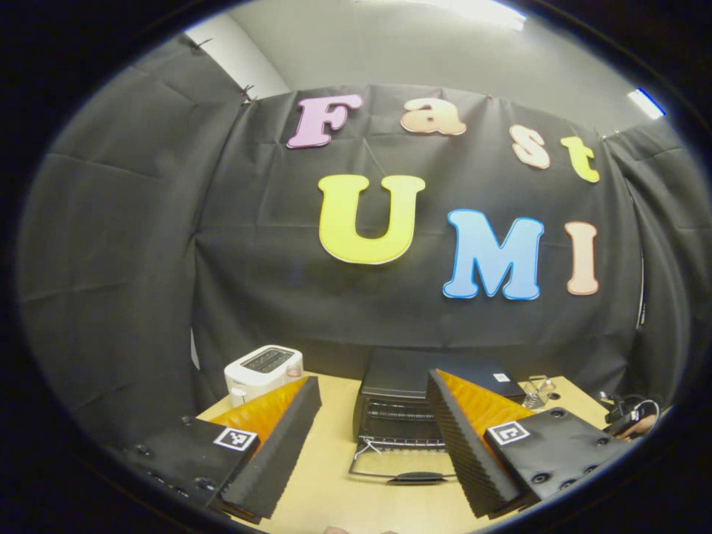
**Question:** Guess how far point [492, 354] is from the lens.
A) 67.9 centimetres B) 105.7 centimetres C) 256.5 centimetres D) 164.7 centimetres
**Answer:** A

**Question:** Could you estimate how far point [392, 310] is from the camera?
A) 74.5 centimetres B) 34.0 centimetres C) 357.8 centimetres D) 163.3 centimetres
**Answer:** A

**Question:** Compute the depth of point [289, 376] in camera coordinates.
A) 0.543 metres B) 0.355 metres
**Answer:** A

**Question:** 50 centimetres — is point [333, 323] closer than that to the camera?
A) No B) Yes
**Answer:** A

